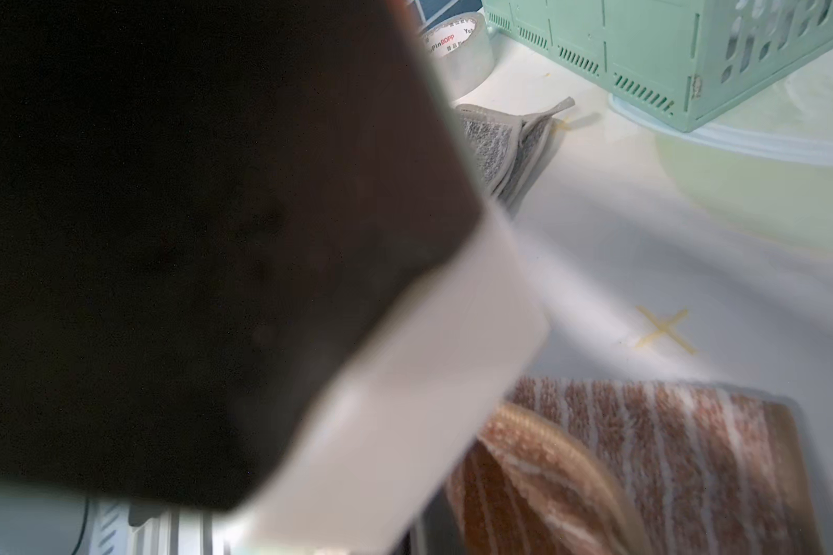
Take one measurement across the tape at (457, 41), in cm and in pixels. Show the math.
Physical size ≈ 8.6 cm
Edges: (448, 18), (477, 85)
Size in the image = sqrt((477 - 448)^2 + (85 - 18)^2) = 73 px
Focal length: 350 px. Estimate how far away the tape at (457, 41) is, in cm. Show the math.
Distance = focal length * physical size / size in the image = 350 * 8.6 / 73 = 41.2 cm
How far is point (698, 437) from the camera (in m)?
0.149
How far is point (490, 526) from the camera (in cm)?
16.0
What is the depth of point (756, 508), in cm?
13.0
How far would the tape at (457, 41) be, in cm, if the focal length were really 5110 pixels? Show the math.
Distance = focal length * physical size / size in the image = 5110 * 8.6 / 73 = 602.0 cm
